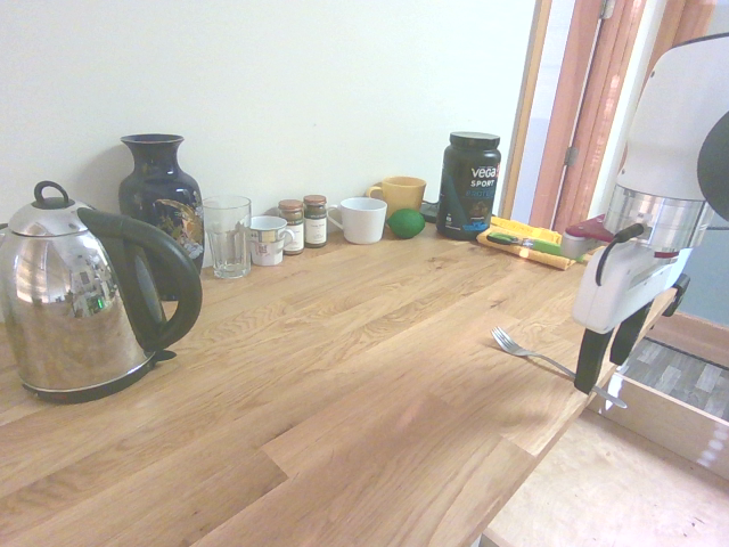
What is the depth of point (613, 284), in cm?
39.9
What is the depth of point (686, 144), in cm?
37.9
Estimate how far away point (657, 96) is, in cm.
38.9
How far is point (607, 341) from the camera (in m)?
0.458
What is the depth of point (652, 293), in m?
0.475
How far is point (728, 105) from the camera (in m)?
0.361
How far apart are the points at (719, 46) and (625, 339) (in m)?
0.319
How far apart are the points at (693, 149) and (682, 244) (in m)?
0.087
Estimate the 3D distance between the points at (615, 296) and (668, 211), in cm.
9.1
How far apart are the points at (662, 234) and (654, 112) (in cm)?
10.9
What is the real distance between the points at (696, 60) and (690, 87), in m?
0.020
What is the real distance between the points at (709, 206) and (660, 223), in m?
0.042
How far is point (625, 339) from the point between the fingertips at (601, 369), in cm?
5.0
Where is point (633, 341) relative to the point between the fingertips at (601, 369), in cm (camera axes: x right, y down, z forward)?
4.0, -3.3, 0.3
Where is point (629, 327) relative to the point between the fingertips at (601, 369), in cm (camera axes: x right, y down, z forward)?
3.4, -4.9, 0.3
